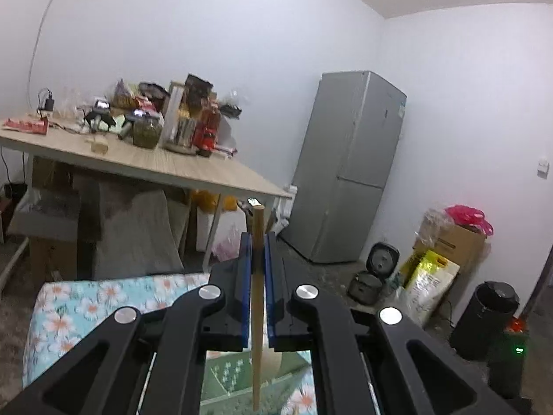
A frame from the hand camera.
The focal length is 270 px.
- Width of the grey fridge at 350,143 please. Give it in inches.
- roughly 33.1in
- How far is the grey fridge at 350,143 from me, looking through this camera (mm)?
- I'd say 1973mm.
